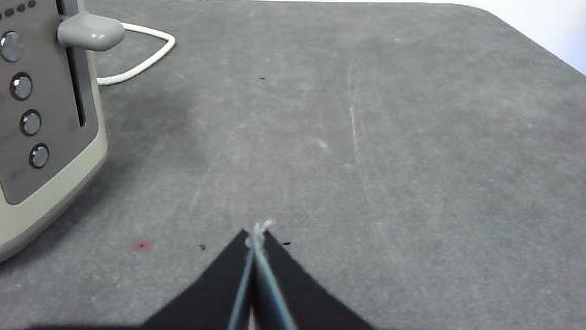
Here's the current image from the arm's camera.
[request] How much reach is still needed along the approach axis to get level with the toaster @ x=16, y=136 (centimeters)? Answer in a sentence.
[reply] In the gripper's forward direction, the gap from the tips to the toaster @ x=16, y=136 measures 10.5 centimeters.
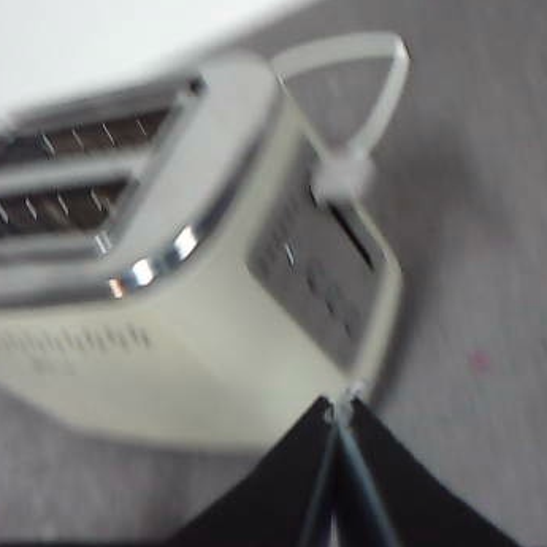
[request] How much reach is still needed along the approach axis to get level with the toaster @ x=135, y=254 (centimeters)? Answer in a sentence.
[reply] In the gripper's forward direction, the gap from the tips to the toaster @ x=135, y=254 measures 15.3 centimeters.
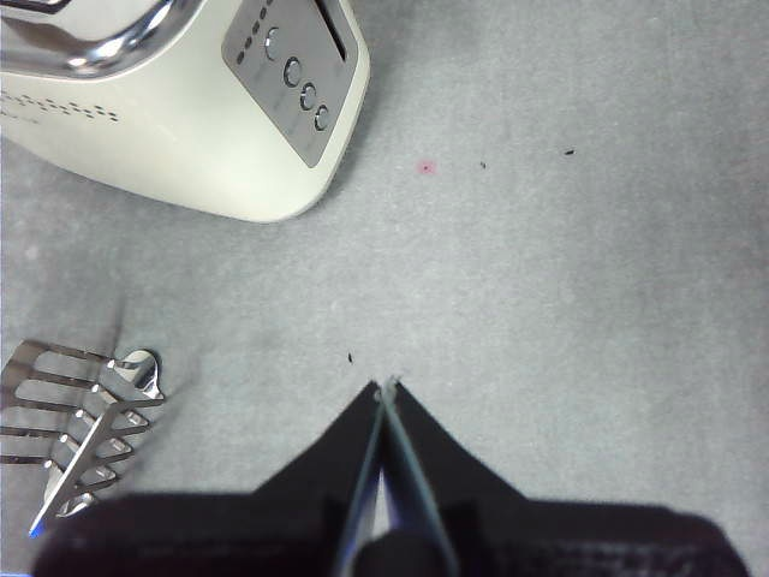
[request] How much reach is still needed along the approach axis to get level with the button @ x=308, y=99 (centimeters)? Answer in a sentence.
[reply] In the gripper's forward direction, the gap from the tips to the button @ x=308, y=99 measures 18.8 centimeters.
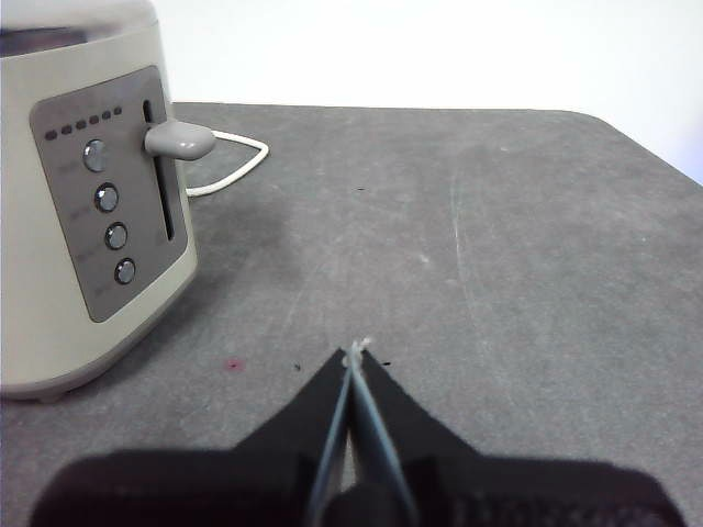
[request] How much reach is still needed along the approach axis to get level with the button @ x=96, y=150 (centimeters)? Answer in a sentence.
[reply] In the gripper's forward direction, the gap from the tips to the button @ x=96, y=150 measures 10.9 centimeters.
